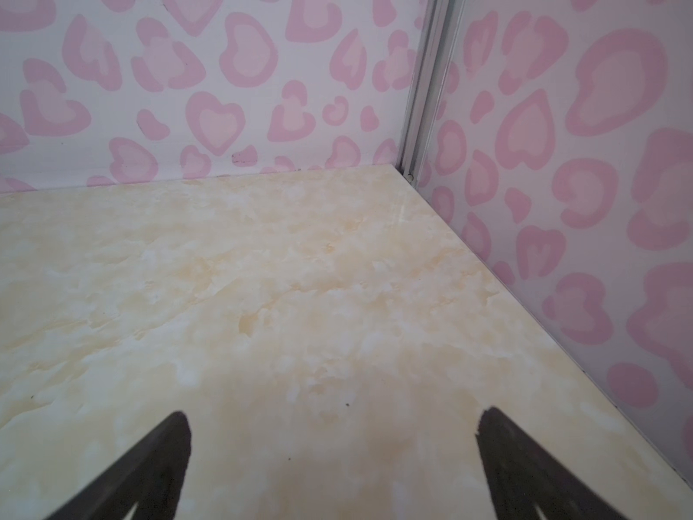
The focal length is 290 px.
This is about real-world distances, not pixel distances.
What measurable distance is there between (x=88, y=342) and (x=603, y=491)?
34.3 cm

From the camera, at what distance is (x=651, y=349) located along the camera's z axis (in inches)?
9.60

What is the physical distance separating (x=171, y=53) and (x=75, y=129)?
0.15 m

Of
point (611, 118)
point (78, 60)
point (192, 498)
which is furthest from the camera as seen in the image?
point (78, 60)

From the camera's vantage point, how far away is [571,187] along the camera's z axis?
0.29 meters

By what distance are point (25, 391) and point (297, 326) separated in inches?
6.98

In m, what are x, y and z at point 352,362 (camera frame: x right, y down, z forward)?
(0.004, 0.070, 0.214)

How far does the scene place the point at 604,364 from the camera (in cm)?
27.6

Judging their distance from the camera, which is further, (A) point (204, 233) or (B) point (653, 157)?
(A) point (204, 233)

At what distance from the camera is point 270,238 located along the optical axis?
1.002 feet

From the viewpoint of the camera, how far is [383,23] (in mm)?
378

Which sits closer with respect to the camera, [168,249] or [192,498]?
[192,498]

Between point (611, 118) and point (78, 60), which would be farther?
point (78, 60)

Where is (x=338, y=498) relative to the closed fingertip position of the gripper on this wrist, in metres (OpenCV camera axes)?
(0.001, 0.069, 0.061)

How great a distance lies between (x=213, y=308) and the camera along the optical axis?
23.5cm

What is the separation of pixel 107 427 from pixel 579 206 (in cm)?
40.1

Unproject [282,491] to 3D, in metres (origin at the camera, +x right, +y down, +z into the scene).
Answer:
(-0.035, 0.117, 0.155)

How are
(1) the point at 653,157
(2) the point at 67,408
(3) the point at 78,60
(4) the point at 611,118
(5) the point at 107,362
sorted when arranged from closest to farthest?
(2) the point at 67,408
(5) the point at 107,362
(1) the point at 653,157
(4) the point at 611,118
(3) the point at 78,60

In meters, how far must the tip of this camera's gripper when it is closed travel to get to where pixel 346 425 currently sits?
0.10

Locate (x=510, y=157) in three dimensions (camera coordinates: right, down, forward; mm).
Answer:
(185, -109, 341)

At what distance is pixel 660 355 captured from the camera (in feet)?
0.79

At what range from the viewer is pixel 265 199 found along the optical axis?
361 mm

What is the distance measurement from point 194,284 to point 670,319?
38.1 centimetres

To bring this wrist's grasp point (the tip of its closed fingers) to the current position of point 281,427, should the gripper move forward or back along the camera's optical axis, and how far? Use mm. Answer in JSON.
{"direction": "forward", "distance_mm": 83}

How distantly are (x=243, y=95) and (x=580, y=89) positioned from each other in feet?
1.19

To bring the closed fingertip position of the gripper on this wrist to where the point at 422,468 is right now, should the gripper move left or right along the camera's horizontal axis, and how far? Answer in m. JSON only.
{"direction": "right", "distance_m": 0.050}

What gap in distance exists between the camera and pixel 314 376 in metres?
0.20
